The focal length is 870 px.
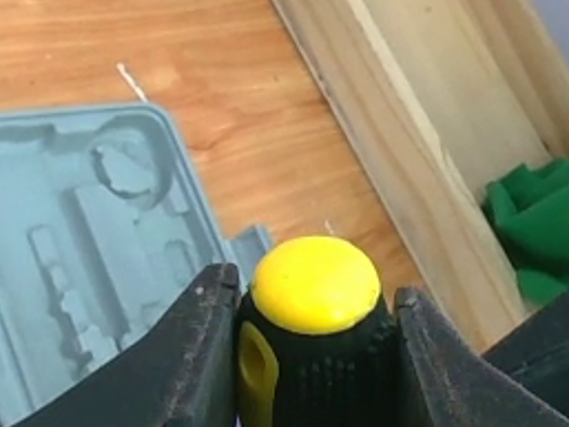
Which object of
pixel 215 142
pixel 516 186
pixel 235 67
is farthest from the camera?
pixel 516 186

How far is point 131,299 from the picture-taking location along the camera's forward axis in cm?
39.3

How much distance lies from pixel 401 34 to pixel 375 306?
553 millimetres

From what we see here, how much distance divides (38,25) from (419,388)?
1.287ft

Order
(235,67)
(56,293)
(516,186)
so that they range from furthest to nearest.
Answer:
(516,186)
(235,67)
(56,293)

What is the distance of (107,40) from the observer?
0.473m

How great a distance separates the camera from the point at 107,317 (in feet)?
1.273

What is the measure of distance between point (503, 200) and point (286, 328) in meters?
0.491

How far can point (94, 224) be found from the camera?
1.306 ft

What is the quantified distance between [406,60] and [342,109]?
0.103m

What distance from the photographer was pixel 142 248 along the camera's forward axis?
16.09 inches

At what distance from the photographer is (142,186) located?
427 mm

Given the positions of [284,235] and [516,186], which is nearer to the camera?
[284,235]

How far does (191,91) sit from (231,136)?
3.4 centimetres

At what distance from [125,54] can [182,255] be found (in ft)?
0.402

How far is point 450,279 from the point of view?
1.777 feet

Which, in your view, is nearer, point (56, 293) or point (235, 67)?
point (56, 293)

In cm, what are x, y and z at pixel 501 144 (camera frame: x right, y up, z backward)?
(17.0, 5.4, -67.0)

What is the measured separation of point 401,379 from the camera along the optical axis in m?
0.119

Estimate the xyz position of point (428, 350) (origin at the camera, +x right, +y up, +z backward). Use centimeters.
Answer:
(1.8, -1.7, -10.9)

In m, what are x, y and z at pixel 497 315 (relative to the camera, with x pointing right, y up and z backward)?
(0.131, -0.063, -0.529)

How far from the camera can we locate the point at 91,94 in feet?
1.480
